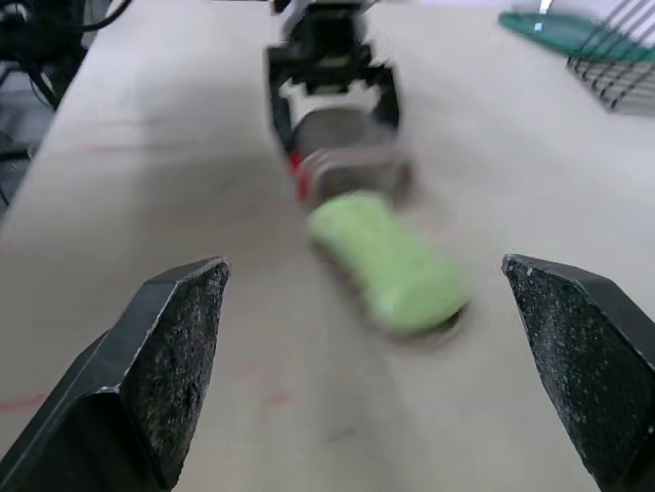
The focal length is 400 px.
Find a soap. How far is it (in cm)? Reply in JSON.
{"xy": [390, 267], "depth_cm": 18.7}
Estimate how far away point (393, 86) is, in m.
0.290
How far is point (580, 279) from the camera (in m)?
0.075
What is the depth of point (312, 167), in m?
0.227
